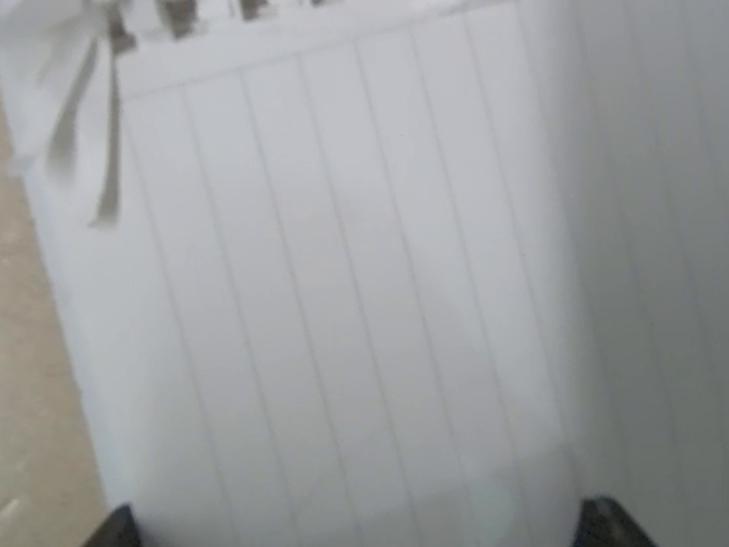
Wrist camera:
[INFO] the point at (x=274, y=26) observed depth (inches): 3.5
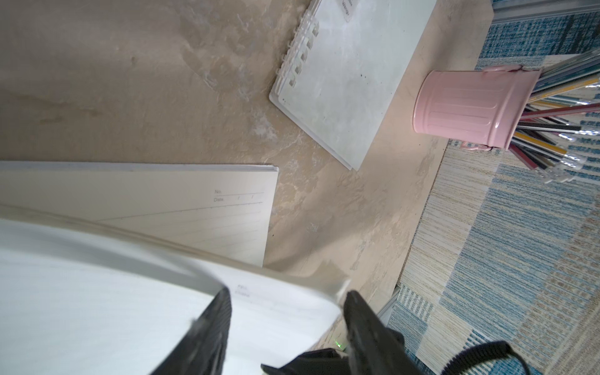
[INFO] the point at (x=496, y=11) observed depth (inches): 18.0
